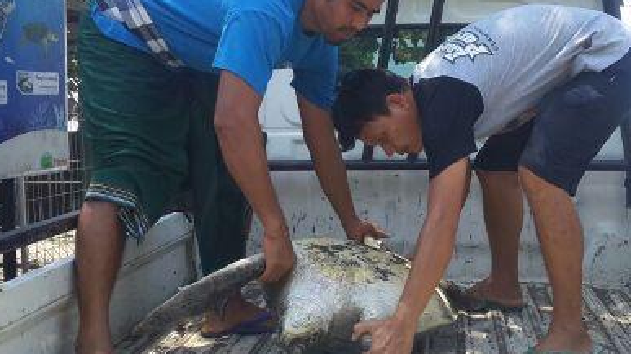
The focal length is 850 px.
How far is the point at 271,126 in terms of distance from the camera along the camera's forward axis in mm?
3839

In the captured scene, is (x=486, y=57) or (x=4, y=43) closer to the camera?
(x=486, y=57)

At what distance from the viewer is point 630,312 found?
312 cm

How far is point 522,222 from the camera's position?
3.31 metres

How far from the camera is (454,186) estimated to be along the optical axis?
7.89ft

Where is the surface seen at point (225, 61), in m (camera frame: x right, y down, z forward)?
(-0.25, -0.32, 2.38)

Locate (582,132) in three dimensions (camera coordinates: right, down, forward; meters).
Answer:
(0.84, -0.14, 2.64)

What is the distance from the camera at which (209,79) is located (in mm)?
3064

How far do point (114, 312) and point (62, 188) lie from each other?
397 centimetres

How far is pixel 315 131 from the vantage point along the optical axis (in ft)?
10.4

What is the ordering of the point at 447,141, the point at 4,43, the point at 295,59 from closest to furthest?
1. the point at 447,141
2. the point at 295,59
3. the point at 4,43

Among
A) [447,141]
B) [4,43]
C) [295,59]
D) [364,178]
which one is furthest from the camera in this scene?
[4,43]

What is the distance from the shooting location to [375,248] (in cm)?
305

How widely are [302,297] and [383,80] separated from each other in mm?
705

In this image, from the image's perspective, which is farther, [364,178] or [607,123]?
[364,178]

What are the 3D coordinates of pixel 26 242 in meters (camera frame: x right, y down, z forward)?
(-0.81, 0.18, 2.48)

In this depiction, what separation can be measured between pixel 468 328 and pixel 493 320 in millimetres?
139

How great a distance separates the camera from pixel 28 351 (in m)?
2.41

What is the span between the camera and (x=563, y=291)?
2.66 m

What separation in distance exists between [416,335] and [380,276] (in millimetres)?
214

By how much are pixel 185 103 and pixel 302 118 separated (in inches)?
16.9

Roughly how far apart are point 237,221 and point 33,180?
3.89m

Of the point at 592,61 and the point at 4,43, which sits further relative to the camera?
the point at 4,43
